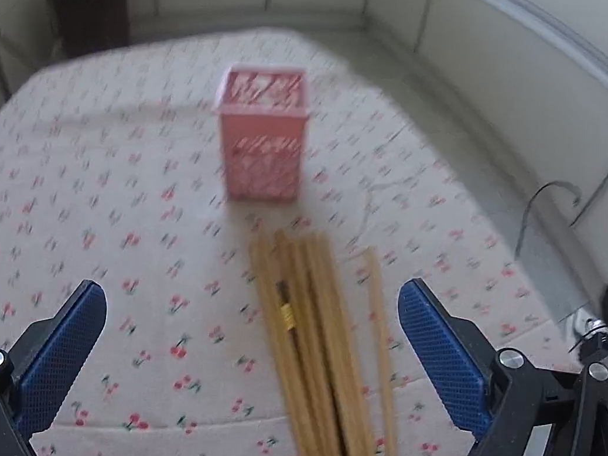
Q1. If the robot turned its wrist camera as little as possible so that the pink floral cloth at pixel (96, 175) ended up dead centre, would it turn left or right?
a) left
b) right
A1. a)

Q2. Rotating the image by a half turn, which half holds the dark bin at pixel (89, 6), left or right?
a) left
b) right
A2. b)

